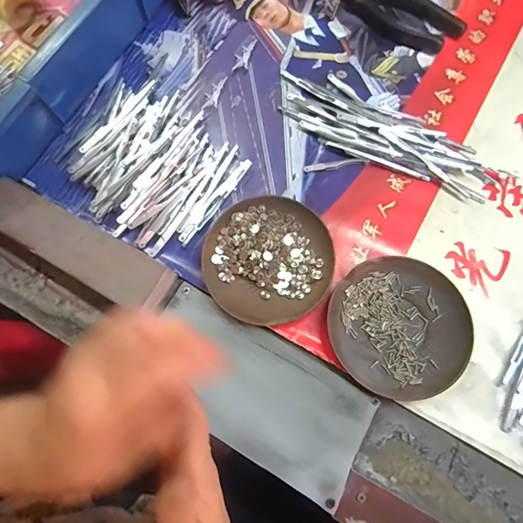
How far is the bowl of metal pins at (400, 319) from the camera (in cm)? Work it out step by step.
Edges: (326, 324), (473, 324)
Actual size: about 12.5 cm
Size in the image = 473 - 326 = 147 px
Focal length: about 370 px
Depth = focal length * actual size / size in the image = 370 * 12.5 / 147 = 31.5 cm
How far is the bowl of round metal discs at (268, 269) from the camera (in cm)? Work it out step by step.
Edges: (200, 260), (335, 260)
Actual size: about 12.1 cm
Size in the image = 335 - 200 = 135 px
Depth = focal length * actual size / size in the image = 370 * 12.1 / 135 = 33.2 cm
